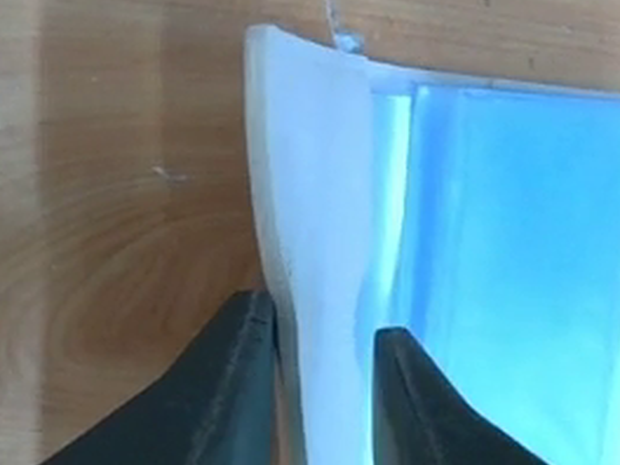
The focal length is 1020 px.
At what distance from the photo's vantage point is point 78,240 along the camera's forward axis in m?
0.18

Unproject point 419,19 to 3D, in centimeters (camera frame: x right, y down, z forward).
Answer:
(2.4, -4.6, 21.9)

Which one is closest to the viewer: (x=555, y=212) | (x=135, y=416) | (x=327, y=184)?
(x=135, y=416)

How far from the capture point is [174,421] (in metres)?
0.10

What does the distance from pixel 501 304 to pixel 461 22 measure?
6.3 centimetres

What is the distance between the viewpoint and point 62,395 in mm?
183

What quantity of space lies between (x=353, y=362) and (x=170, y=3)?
73 millimetres

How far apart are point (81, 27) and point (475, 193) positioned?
0.291 feet

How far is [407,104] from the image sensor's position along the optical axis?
209 millimetres

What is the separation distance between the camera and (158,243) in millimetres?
190

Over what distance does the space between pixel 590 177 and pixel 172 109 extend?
95 mm

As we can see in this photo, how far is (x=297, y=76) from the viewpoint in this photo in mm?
172

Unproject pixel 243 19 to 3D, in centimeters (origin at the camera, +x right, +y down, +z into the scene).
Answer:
(-1.3, -4.1, 19.4)

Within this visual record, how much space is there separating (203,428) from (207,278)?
3.81 inches

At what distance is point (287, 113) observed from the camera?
16.7cm

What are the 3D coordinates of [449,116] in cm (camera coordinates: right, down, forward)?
(2.9, -2.4, 21.0)

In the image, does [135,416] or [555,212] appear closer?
[135,416]

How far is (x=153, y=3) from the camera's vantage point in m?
0.18

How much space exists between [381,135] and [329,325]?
0.152 ft

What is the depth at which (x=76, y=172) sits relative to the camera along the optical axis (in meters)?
0.18

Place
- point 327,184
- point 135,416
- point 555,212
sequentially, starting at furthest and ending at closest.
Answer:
point 555,212 → point 327,184 → point 135,416

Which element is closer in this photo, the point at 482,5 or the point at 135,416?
the point at 135,416
